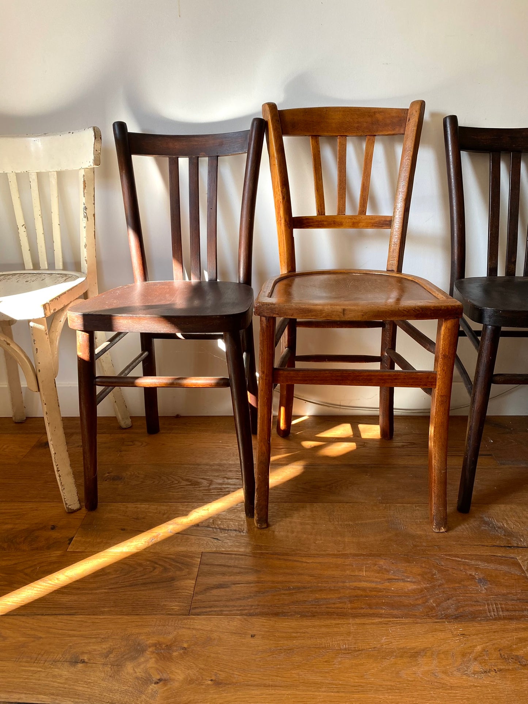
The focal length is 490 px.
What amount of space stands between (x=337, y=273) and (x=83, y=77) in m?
0.89

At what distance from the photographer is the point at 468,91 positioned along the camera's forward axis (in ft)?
4.30

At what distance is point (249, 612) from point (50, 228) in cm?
122

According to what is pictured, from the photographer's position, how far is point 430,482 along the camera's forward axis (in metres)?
1.05

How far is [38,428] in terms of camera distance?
1.55 m

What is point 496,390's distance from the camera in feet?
5.18

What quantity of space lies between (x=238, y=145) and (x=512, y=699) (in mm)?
1230

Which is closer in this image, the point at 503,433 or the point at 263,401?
the point at 263,401

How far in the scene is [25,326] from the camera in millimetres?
1575

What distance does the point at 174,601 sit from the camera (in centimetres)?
88

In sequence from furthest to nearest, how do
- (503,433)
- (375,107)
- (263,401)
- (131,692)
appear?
(503,433)
(375,107)
(263,401)
(131,692)

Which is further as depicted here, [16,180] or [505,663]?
[16,180]

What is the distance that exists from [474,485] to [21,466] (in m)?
1.20

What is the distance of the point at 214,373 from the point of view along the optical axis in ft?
5.21

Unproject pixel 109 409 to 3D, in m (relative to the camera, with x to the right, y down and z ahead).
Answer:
(-0.52, 0.19, 1.63)

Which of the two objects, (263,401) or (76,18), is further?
(76,18)

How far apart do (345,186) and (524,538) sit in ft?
3.00

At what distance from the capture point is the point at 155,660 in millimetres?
766

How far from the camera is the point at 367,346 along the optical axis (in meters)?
1.55

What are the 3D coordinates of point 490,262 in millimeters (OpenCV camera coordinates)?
(597, -236, 1281)

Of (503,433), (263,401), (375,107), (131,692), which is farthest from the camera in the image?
(503,433)

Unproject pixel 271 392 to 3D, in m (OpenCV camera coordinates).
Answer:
(0.02, 0.09, 1.02)

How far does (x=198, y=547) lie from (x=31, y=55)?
4.44ft
